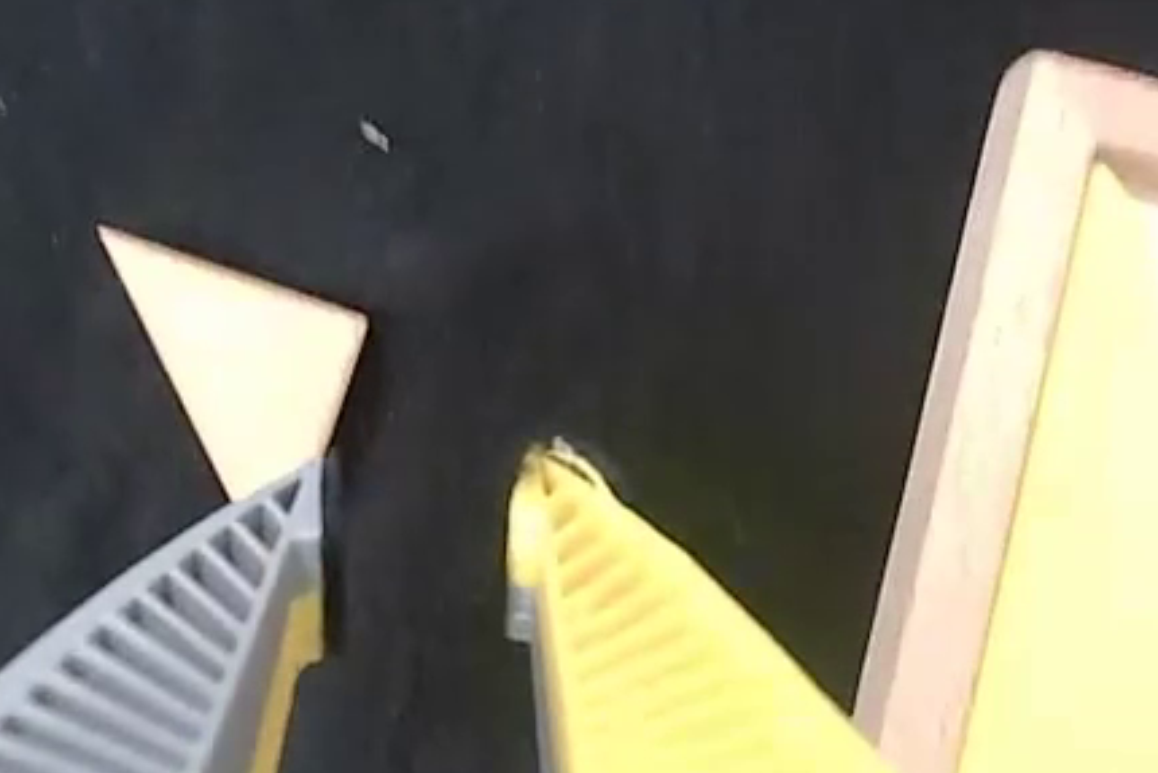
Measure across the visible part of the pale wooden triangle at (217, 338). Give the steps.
True span ≈ 2.0 cm
Edge pixels: (162, 366), (306, 294)
Apparent span = √((306 - 162)² + (366 - 294)²) = 161 px
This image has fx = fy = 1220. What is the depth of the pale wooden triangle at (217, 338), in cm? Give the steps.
Distance from the camera = focal length · true span / apparent span = 1220 · 2.0 / 161 = 15.2 cm
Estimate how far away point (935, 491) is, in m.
0.149
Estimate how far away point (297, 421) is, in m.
0.148
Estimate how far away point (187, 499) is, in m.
0.154
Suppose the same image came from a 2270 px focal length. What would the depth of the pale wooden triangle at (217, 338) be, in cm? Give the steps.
Distance from the camera = focal length · true span / apparent span = 2270 · 2.0 / 161 = 28.2 cm
